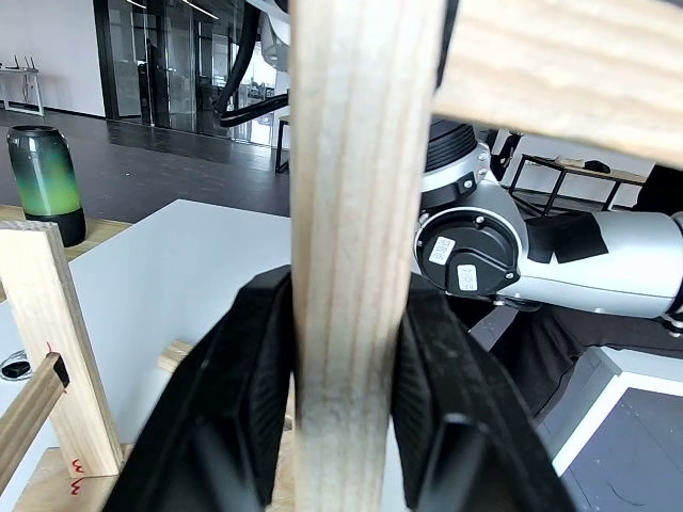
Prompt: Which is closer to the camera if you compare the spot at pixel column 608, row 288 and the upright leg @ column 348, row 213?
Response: the upright leg @ column 348, row 213

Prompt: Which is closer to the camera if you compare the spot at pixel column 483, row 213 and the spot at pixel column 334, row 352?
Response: the spot at pixel column 334, row 352

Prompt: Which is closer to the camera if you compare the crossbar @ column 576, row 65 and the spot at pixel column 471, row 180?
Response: the crossbar @ column 576, row 65

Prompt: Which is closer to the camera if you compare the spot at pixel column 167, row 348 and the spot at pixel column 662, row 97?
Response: the spot at pixel column 662, row 97

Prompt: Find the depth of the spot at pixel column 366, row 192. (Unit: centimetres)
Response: approximately 6.2 cm

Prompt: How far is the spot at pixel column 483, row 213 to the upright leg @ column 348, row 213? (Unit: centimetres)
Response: approximately 18.8 cm

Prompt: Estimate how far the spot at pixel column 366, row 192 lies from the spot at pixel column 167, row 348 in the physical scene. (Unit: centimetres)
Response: approximately 47.0 cm

